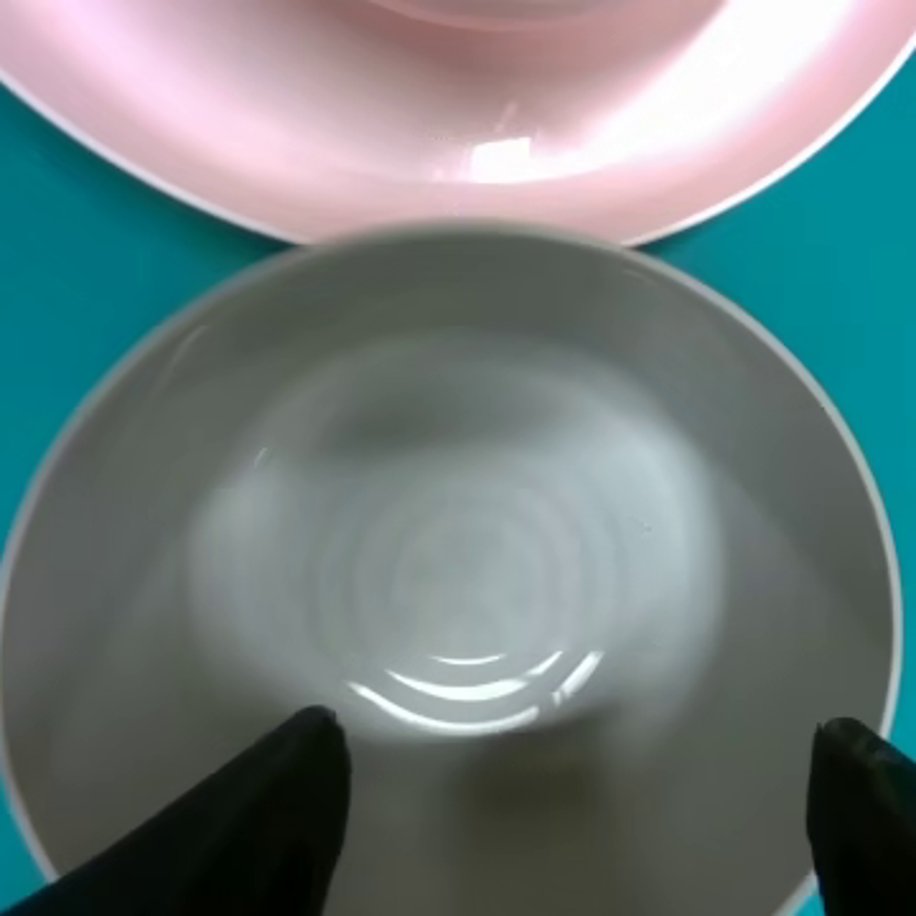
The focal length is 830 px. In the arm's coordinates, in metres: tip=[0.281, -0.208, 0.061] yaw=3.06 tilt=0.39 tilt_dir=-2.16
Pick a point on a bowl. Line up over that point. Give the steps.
Bowl: at (454, 497)
Spot straight below the gripper: (511, 597)
Gap right in the image ≈ -0.011 m
Gap up in the image ≈ 0.019 m
Image right, in the arm's axes = (cos(yaw), sin(yaw)) = (cos(3.06), sin(3.06)) = (-0.997, 0.082)
Image up, in the arm's axes = (-sin(yaw), cos(yaw)) = (-0.082, -0.997)
Move = gap right × image right + gap up × image up = -0.011 × (-0.997, 0.082) + 0.019 × (-0.082, -0.997) = (0.009, -0.020) m
Target = tip + move = (0.281, -0.208) + (0.009, -0.020) = (0.290, -0.228) m
Length of the move = √(0.009² + (-0.020)²) = 0.022 m
Already lined up (within 0.02 m)? 0.022 ≥ 0.02, so no
